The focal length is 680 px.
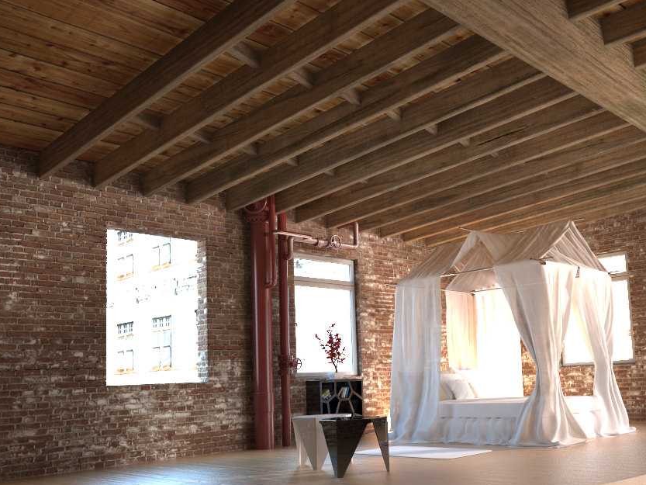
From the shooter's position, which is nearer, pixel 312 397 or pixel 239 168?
pixel 239 168

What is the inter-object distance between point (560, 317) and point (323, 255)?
3.84 meters

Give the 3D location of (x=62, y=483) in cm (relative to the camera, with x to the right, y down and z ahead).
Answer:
(-239, 222, 636)

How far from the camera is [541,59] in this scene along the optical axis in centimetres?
508

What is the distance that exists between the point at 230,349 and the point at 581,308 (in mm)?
4710

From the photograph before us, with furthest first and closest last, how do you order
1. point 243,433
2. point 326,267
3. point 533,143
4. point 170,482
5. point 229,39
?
point 326,267, point 243,433, point 533,143, point 170,482, point 229,39

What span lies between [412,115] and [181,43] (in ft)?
7.80

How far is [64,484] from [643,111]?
621 centimetres

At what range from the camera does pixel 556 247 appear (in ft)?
29.0

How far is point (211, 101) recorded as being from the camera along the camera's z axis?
6.36m

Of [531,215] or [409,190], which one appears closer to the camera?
[409,190]

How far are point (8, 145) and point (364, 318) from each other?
212 inches

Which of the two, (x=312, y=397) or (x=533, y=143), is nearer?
(x=533, y=143)

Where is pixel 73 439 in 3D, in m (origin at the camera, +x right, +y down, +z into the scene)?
(-2.62, 2.08, 7.32)

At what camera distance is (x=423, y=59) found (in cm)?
607

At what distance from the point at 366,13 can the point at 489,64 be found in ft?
5.62

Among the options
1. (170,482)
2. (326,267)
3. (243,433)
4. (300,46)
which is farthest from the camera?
(326,267)

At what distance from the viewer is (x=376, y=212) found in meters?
9.63

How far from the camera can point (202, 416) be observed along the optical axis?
8.38 m

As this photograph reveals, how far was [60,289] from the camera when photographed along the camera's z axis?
24.7 ft

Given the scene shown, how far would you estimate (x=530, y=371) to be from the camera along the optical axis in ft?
37.4

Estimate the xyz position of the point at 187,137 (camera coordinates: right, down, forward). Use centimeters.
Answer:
(-142, -109, 748)

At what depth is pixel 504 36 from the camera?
4.74 metres
